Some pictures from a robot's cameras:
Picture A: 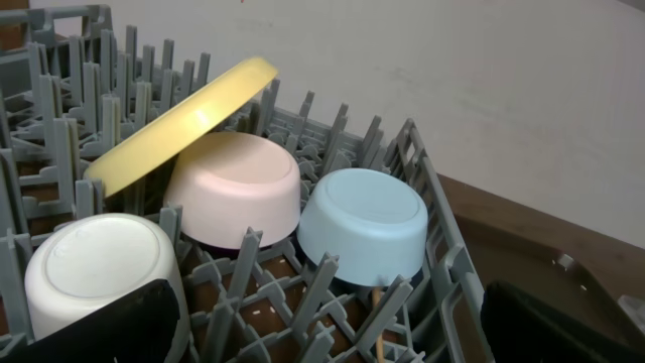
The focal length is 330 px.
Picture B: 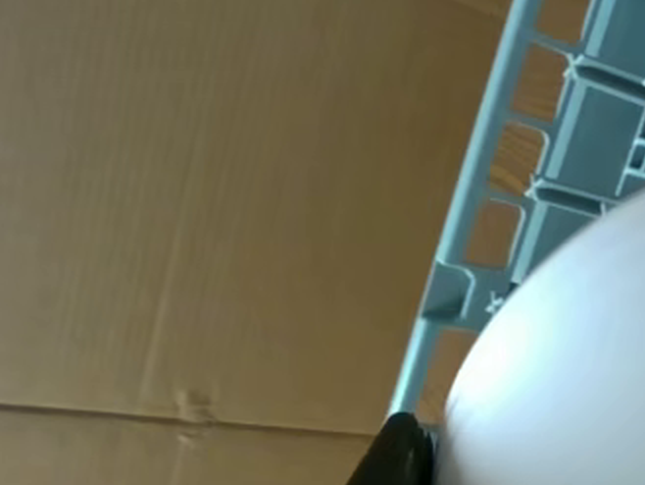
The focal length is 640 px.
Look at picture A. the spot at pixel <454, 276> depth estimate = 261 mm
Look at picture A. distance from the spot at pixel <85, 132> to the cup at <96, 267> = 282 mm
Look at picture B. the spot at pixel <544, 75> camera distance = 297 mm
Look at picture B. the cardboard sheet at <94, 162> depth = 467 mm
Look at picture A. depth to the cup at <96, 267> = 142 mm
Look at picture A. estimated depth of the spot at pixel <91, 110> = 345 mm
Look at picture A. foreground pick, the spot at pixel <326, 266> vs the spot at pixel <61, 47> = the spot at pixel <326, 266>
